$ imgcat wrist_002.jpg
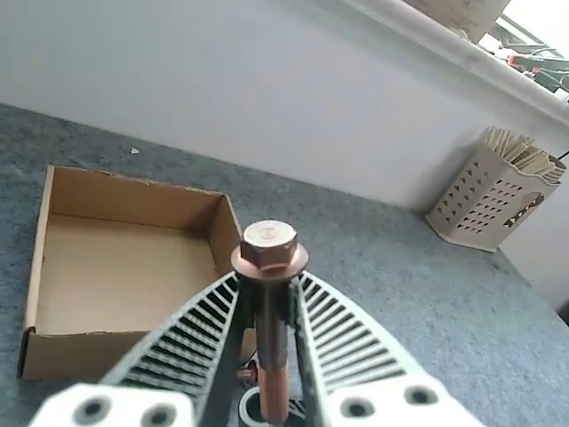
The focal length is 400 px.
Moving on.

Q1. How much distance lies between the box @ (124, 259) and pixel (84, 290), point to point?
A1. 4.5 cm

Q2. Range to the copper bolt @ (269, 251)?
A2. 11.2 cm

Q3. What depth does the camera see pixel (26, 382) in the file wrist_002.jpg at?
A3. 23.3 cm

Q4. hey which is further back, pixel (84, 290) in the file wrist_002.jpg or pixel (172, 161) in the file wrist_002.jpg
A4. Pixel (172, 161) in the file wrist_002.jpg

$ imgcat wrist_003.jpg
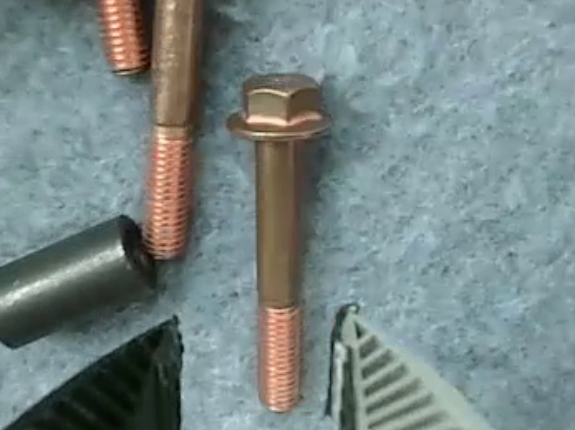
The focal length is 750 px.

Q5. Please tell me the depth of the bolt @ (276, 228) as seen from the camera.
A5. 15.0 cm

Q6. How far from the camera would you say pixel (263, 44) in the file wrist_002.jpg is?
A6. 45.7 cm

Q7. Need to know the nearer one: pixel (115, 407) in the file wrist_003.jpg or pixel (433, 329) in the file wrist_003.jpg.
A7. Pixel (115, 407) in the file wrist_003.jpg

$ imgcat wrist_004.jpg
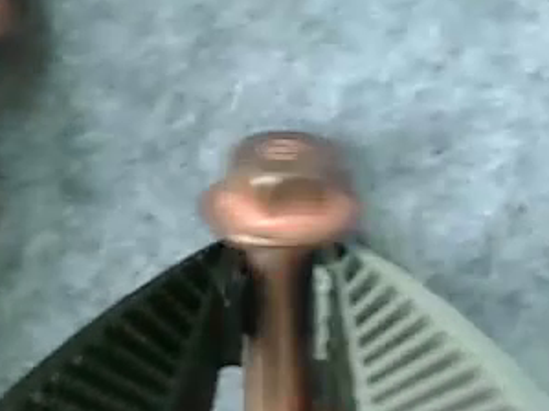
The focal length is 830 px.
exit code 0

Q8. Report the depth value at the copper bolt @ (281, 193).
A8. 10.5 cm

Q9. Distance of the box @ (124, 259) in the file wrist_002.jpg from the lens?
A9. 33.3 cm

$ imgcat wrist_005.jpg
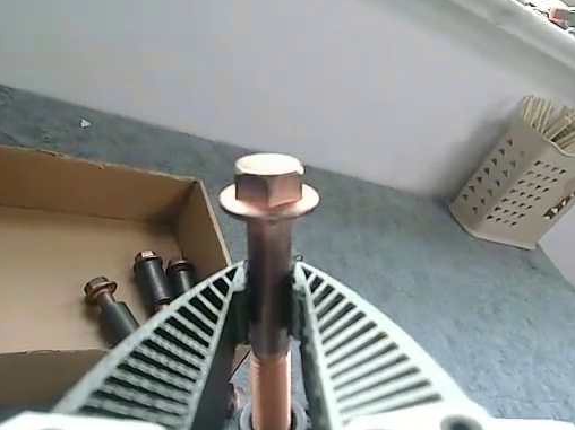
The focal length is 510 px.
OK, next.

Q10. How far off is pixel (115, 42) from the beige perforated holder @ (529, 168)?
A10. 52.4 cm

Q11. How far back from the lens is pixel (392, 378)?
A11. 8.8 cm

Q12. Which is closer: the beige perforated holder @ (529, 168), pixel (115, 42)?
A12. Pixel (115, 42)

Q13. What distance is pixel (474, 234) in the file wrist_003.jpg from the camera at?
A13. 16.3 cm

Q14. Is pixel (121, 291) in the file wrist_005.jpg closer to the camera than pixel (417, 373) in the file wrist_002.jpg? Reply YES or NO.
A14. NO

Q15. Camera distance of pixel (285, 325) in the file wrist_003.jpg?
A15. 16.2 cm

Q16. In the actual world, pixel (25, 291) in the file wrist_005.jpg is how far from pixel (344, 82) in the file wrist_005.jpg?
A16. 38.7 cm

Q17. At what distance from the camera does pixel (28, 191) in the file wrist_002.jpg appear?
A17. 34.6 cm

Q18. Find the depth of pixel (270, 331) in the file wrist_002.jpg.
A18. 12.5 cm

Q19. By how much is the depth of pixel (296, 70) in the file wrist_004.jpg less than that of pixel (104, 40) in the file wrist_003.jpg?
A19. 3.4 cm

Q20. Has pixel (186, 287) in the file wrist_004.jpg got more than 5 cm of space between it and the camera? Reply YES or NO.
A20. YES

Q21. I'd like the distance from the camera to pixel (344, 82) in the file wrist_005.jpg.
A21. 56.1 cm

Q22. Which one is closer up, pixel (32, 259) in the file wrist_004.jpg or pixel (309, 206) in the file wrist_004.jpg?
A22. Pixel (309, 206) in the file wrist_004.jpg

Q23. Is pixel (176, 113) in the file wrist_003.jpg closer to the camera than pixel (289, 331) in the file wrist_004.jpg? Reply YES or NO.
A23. NO

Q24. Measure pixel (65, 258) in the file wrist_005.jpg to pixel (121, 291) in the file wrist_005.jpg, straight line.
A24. 4.3 cm

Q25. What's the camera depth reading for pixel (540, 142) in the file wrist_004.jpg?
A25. 11.1 cm

